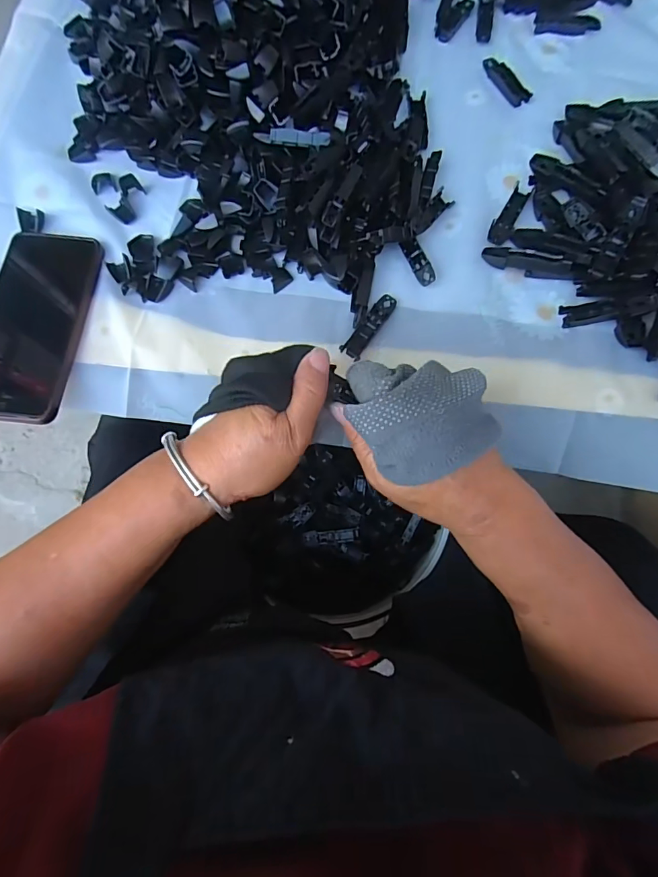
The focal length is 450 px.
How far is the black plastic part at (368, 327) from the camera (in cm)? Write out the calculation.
Opposite edges: (390, 296), (347, 356)
Real span ≈ 6.0 cm
Span in the image = √((390 - 347)² + (356 - 296)²) = 74 px
Depth = focal length × real span / span in the image = 450 × 6.0 / 74 = 36.5 cm
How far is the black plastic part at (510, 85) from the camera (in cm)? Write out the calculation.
Opposite edges: (485, 58), (524, 103)
Real span ≈ 5.9 cm
Span in the image = √((524 - 485)² + (103 - 58)²) = 60 px
Depth = focal length × real span / span in the image = 450 × 5.9 / 60 = 44.2 cm
